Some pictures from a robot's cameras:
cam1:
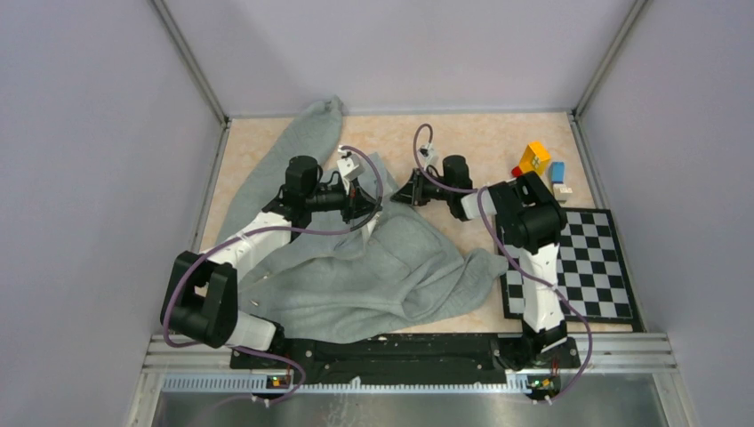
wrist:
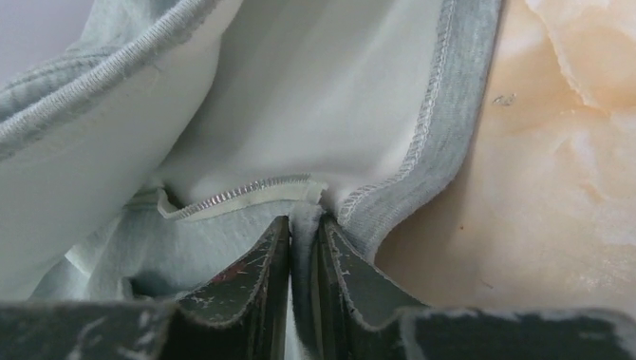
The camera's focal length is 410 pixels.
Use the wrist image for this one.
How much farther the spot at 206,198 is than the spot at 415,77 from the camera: 6.2 cm.
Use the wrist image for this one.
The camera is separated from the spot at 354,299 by 7.7 cm.
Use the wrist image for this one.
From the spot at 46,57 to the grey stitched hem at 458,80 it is 66.3 cm.
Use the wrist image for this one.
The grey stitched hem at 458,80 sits 13.7 cm from the camera.
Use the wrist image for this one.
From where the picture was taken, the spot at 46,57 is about 59.8 cm away.
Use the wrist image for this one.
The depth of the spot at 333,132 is 17.3 cm.
